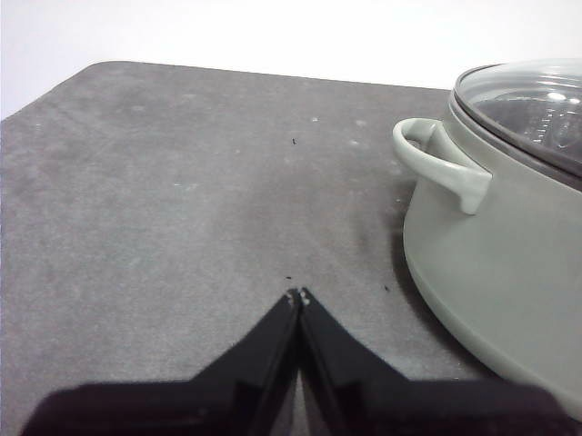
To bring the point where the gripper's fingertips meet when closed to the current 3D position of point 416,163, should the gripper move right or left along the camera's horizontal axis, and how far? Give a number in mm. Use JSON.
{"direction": "right", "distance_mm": 62}

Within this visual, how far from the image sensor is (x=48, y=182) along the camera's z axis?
1.271ft

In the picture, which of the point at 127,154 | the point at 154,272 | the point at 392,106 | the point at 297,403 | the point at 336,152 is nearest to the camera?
the point at 297,403

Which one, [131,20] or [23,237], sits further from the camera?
[131,20]

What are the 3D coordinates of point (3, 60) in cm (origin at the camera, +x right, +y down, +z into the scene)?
(-50.4, -27.1, 70.4)

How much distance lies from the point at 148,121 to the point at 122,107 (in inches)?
2.40

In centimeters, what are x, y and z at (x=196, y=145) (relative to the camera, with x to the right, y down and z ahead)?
(-11.6, -8.4, 47.5)

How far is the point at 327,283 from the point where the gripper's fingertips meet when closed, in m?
0.176

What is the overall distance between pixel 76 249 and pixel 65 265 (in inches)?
0.72

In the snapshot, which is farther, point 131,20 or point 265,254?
point 131,20

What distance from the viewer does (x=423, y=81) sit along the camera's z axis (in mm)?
761

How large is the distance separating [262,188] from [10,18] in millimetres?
587

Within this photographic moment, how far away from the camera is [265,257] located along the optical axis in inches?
12.77

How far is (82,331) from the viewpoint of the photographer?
253 mm

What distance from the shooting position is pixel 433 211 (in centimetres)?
25.2

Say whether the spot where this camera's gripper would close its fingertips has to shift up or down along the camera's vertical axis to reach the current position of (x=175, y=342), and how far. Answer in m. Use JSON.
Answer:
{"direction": "down", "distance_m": 0.049}

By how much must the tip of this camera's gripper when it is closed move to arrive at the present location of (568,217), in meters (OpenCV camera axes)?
(0.116, -0.027, 0.044)

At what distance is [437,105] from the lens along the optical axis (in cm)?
66.7

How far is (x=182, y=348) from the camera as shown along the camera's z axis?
249 millimetres

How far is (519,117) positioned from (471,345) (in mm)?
181

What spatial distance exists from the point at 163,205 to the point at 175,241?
55mm

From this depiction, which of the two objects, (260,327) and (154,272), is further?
(154,272)

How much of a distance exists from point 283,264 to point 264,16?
0.523 m

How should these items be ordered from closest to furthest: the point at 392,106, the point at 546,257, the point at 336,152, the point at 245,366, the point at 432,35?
the point at 245,366 → the point at 546,257 → the point at 336,152 → the point at 392,106 → the point at 432,35

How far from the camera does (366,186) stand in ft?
1.412

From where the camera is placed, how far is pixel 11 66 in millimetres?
712

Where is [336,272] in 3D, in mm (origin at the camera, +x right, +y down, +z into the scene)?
(30, 42, 316)
